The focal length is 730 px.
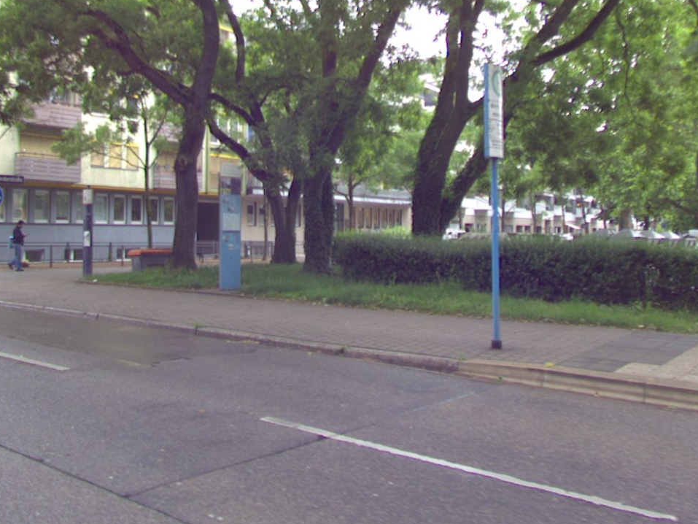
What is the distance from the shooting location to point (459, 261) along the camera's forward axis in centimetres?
1538

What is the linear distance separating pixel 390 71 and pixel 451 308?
10.2 metres

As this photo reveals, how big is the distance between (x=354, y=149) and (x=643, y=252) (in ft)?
39.1

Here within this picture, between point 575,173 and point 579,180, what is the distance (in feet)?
2.61

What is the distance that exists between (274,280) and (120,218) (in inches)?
1314

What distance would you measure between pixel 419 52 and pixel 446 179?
12.9ft

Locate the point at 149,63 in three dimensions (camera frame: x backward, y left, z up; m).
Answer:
(-23.15, 6.56, 6.34)

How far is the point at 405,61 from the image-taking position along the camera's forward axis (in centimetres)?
2216

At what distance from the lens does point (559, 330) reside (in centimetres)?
1076

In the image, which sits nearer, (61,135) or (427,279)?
(427,279)

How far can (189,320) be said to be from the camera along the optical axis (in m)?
12.2

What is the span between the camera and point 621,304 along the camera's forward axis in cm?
1376

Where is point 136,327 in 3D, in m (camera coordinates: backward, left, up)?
(-11.91, 3.54, -1.05)

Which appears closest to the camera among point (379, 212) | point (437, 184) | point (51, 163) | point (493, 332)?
point (493, 332)

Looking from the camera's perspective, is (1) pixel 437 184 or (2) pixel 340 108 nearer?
(2) pixel 340 108

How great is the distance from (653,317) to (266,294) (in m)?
7.22

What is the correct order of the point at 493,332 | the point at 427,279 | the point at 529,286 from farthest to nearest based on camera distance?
the point at 427,279
the point at 529,286
the point at 493,332

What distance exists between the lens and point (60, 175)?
1462 inches

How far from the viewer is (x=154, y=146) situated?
36.8m

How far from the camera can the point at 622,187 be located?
42.2 m

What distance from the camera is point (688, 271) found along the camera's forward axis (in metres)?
13.1

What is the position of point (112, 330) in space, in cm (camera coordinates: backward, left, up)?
(-1155, 381, -106)

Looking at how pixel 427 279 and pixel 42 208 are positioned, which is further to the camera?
pixel 42 208
